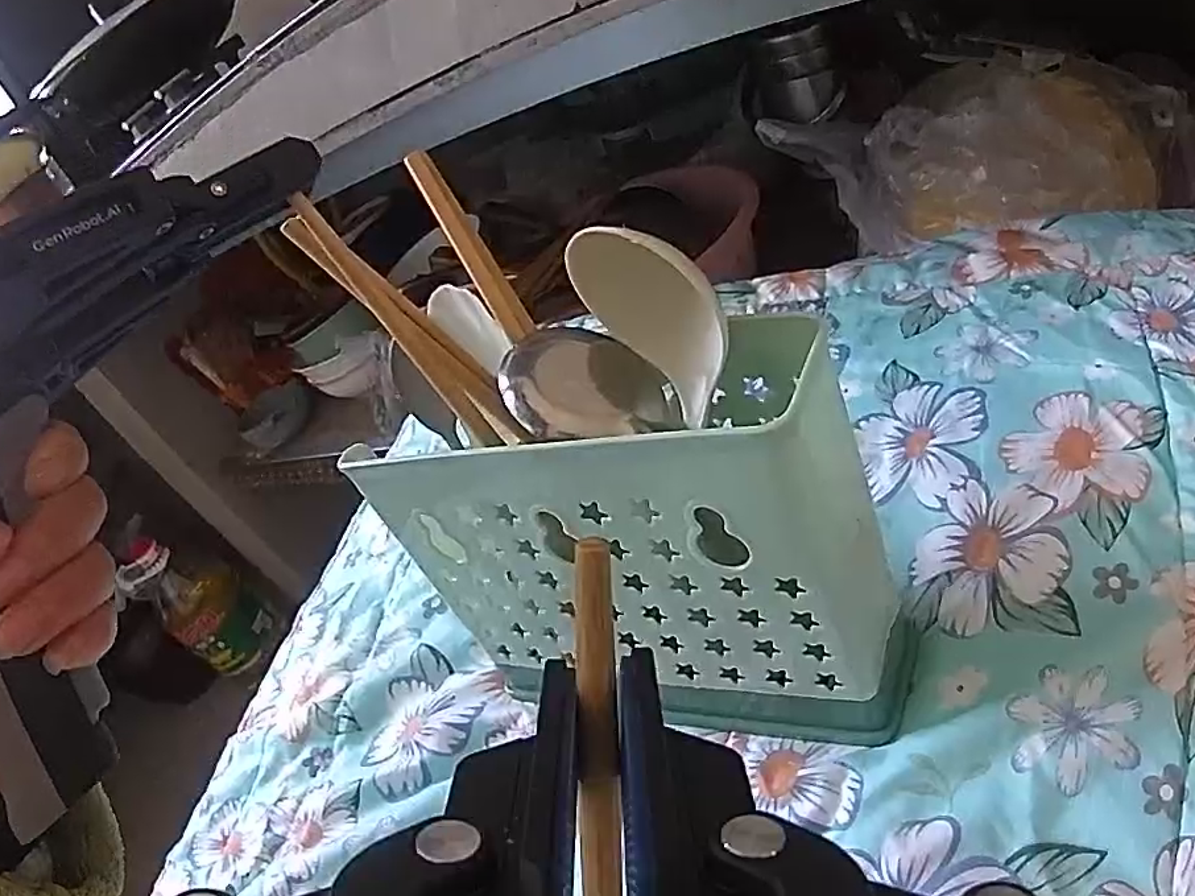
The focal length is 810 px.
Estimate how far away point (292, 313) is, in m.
1.22
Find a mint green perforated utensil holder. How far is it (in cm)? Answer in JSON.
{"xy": [757, 587], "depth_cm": 24.4}
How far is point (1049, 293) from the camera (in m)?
0.37
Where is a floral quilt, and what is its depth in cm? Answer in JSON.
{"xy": [1124, 450], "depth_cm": 28.4}
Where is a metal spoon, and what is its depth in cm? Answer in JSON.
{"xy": [574, 384], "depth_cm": 27.3}
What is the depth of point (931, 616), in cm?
29.1
